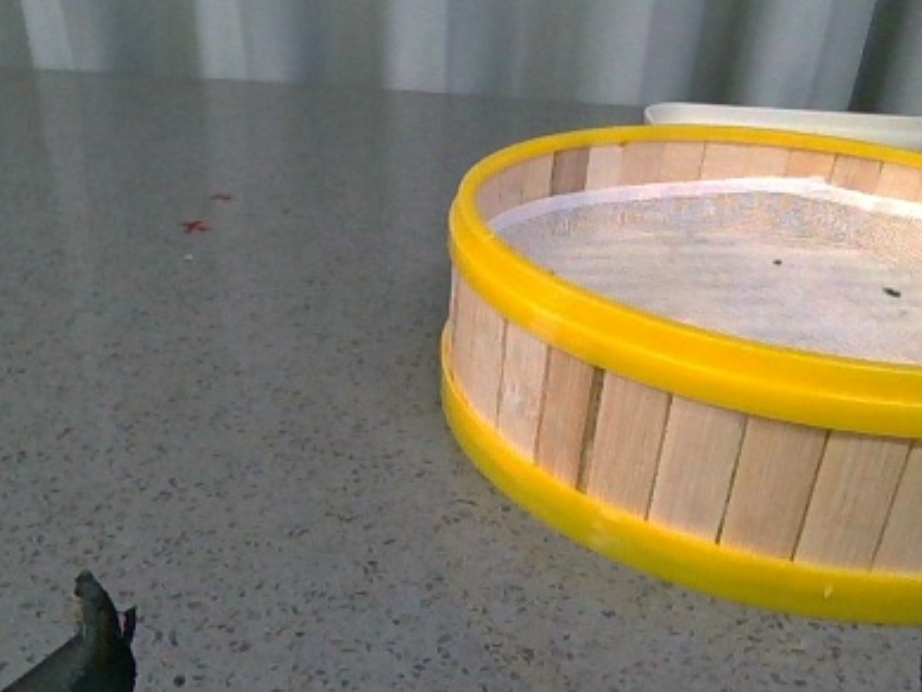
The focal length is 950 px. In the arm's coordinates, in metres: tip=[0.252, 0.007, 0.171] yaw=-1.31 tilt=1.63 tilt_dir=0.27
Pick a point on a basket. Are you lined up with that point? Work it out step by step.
Basket: at (785, 474)
Going straight down, the gripper lands: below the image
Error right in the image ≈ 0.071 m
Error up in the image ≈ 0.105 m
Image right, in the arm's axes = (cos(yaw), sin(yaw)) = (cos(-1.31), sin(-1.31)) = (0.258, -0.966)
Image up, in the arm's axes = (-sin(yaw), cos(yaw)) = (0.966, 0.258)
Move = error right * image right + error up * image up = 0.071 * (0.258, -0.966) + 0.105 * (0.966, 0.258) = (0.120, -0.041) m
Goal = tip + move = (0.252, 0.007) + (0.120, -0.041) = (0.372, -0.034) m
Distance to move = sqrt(0.120^2 + (-0.041)^2) = 0.127 m
Lined up (within 0.02 m)? 0.127 >= 0.02, so no
